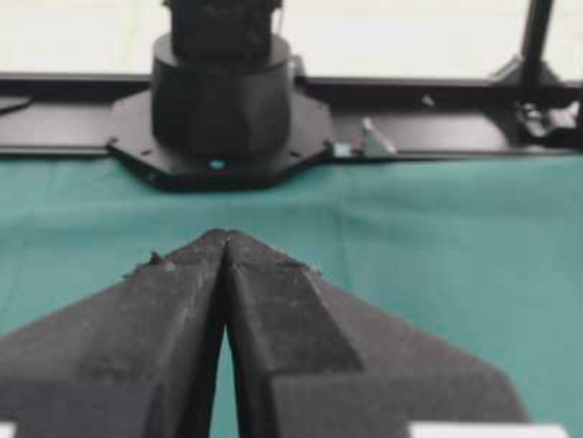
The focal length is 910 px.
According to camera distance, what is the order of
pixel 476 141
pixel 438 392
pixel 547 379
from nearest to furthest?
1. pixel 438 392
2. pixel 547 379
3. pixel 476 141

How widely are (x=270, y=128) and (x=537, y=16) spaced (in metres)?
0.30

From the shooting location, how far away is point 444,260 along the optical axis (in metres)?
0.61

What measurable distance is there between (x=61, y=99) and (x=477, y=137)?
352 mm

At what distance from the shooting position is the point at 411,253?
616 millimetres

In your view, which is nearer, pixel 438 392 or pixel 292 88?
pixel 438 392

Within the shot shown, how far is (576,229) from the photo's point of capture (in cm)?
65.5

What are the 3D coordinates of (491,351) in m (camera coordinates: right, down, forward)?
(0.116, 0.077, 0.542)

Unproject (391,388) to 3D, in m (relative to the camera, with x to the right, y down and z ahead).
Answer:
(0.007, 0.011, 0.061)

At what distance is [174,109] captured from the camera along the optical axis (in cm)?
66.5

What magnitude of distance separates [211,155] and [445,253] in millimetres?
183

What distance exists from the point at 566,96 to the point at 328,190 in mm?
301

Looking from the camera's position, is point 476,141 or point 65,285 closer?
point 65,285

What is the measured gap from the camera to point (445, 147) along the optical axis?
2.469 ft

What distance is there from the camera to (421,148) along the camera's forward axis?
746mm

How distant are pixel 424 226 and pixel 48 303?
263 millimetres

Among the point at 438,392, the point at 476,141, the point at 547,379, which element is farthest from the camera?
the point at 476,141

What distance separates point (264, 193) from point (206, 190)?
4.3 cm

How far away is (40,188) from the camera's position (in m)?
0.64

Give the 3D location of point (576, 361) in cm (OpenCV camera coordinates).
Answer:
(16.6, 8.3, 54.8)

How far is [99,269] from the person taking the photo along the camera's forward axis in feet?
1.88

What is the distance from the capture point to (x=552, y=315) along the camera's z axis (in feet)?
1.89
